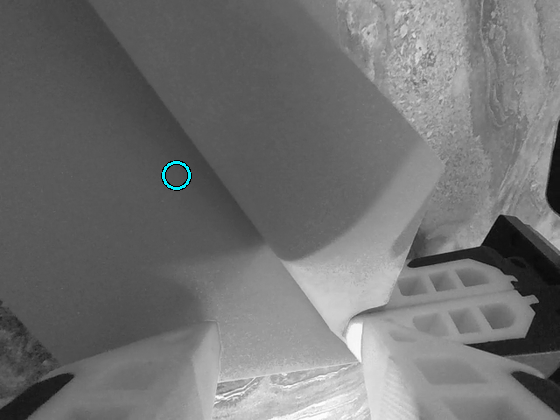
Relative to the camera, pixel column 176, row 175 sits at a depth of 7.6 centimetres.
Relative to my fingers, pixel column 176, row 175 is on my left.
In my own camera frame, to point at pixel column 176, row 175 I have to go up.
